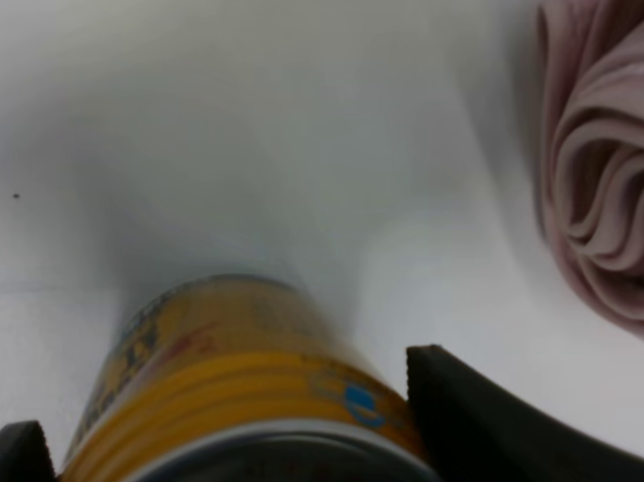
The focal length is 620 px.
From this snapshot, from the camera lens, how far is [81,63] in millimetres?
147

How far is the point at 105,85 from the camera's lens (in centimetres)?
14.8

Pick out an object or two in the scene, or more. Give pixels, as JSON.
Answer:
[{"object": "can", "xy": [238, 382]}]

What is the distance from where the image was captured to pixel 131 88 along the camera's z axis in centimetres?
14.8

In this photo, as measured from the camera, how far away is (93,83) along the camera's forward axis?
14.8cm
